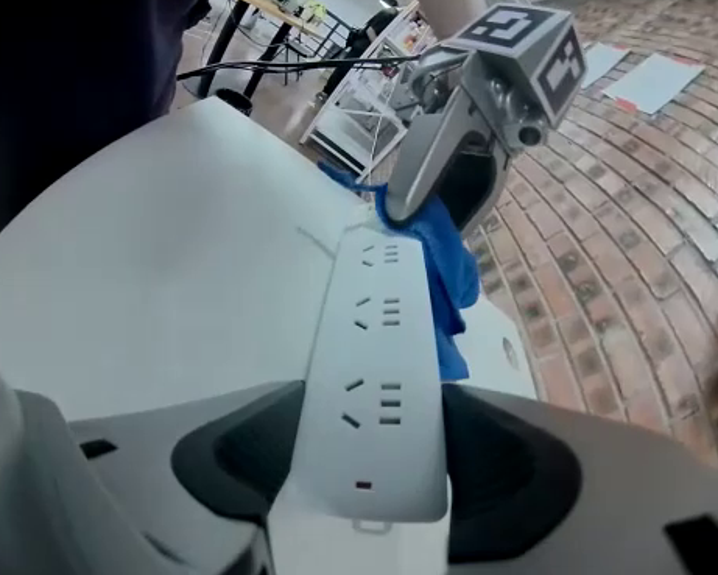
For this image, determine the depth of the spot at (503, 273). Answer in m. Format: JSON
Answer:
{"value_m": 0.510}
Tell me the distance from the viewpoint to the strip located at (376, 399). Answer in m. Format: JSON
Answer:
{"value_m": 0.088}
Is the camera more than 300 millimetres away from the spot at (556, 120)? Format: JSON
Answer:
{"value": false}
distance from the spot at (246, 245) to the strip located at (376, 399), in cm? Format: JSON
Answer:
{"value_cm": 11.1}
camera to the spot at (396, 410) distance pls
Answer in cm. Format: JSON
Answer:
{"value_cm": 8.4}
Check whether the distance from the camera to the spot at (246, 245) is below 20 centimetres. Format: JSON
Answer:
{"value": true}
